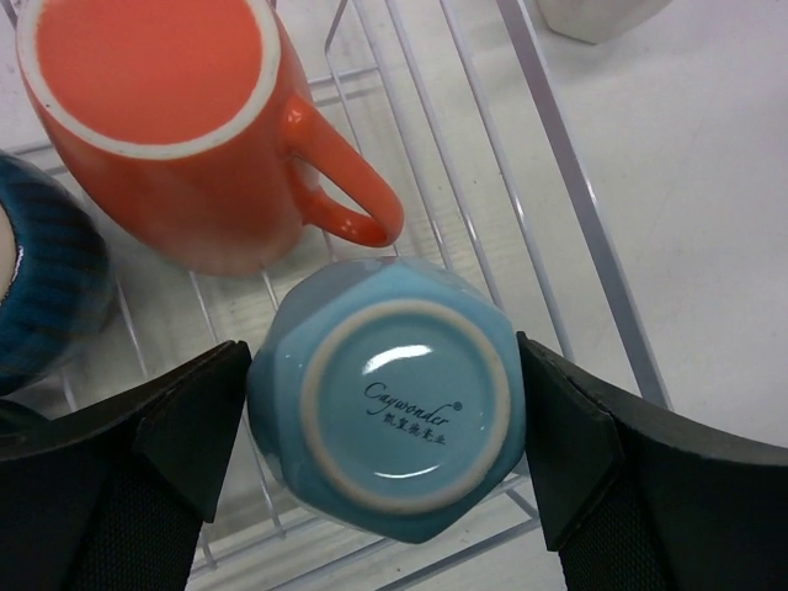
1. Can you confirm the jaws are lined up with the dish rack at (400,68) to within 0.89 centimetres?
No
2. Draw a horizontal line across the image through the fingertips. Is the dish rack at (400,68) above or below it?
In the image, the dish rack at (400,68) is above the fingertips.
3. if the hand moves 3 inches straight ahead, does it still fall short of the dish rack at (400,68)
Yes
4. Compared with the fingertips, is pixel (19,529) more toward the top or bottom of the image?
Pixel (19,529) is nearer the bottom of the image than the fingertips.
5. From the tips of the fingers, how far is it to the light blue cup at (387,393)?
My estimate: 2 inches.
